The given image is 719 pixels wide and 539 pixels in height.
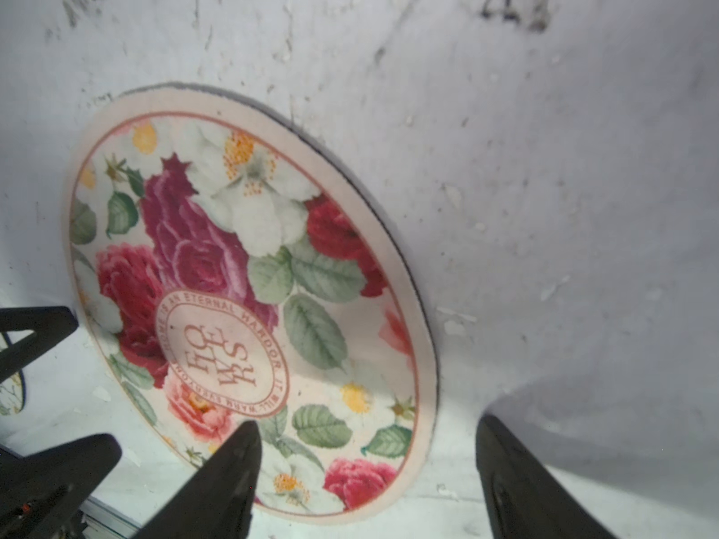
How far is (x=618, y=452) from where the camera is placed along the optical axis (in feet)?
0.265

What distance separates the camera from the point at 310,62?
7.8 cm

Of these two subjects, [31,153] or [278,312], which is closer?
[278,312]

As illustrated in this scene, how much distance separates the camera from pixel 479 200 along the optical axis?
73mm

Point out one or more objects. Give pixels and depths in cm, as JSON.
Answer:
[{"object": "rose-print coaster", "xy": [239, 289], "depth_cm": 11.5}]

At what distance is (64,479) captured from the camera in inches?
4.09

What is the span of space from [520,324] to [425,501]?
0.261ft

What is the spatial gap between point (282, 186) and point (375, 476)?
109mm

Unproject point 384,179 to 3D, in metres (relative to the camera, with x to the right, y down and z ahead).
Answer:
(0.007, -0.022, 0.080)

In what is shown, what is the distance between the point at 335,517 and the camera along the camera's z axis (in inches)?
5.57

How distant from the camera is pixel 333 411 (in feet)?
0.386

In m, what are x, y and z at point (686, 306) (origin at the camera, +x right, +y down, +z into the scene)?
(0.071, 0.007, 0.064)

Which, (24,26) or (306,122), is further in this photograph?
(24,26)

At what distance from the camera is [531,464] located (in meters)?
0.073

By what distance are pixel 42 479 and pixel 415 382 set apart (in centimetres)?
12.2

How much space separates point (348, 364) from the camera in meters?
0.107

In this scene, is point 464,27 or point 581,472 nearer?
point 464,27

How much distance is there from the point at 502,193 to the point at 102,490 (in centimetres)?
35.6
